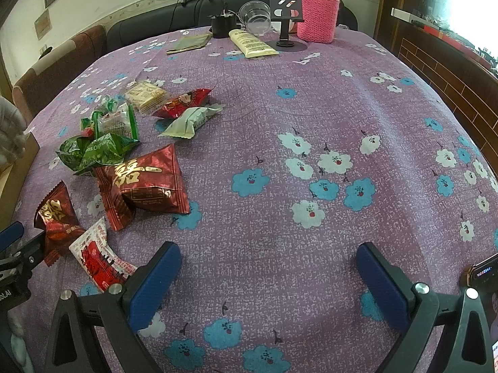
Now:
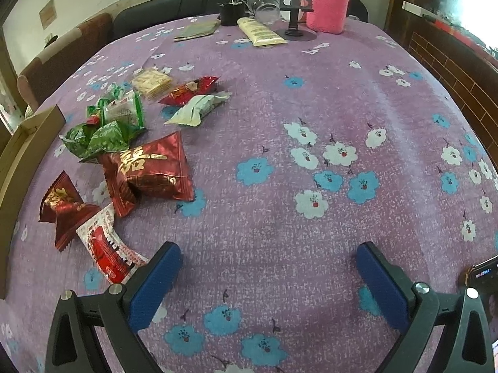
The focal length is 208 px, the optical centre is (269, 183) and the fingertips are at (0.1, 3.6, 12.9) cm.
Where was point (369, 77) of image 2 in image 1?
[360, 85]
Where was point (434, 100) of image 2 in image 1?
[426, 104]
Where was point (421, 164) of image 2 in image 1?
[416, 168]
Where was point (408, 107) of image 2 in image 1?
[401, 113]
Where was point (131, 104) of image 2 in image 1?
[125, 116]
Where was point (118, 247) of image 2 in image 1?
[113, 261]
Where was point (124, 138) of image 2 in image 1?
[118, 150]
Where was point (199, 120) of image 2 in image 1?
[192, 132]
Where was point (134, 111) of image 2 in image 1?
[128, 123]
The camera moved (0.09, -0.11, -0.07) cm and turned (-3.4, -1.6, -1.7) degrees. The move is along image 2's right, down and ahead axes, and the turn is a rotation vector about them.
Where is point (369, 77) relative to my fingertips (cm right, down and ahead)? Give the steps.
Same point in image 1: (360, 85)
Lens distortion: too large to triangulate
Depth ≈ 20.5 cm
Right of the camera ≈ 12.0 cm
Down from the camera ≈ -12.6 cm
From the fingertips = (right, down, depth) − fingertips = (12.0, -12.6, 20.5) − (0.1, 3.6, 12.9) = (11.9, -16.2, 7.6) cm
Between the fingers? no
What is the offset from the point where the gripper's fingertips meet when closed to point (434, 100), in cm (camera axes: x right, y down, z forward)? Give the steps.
Same point in image 1: (426, 104)
Lens distortion: too large to triangulate
Depth ≈ 18.2 cm
Right of the camera ≈ 20.7 cm
Down from the camera ≈ -10.3 cm
From the fingertips = (right, down, depth) − fingertips = (20.7, -10.3, 18.2) − (0.1, 3.6, 12.9) = (20.6, -13.9, 5.3) cm
Between the fingers? no
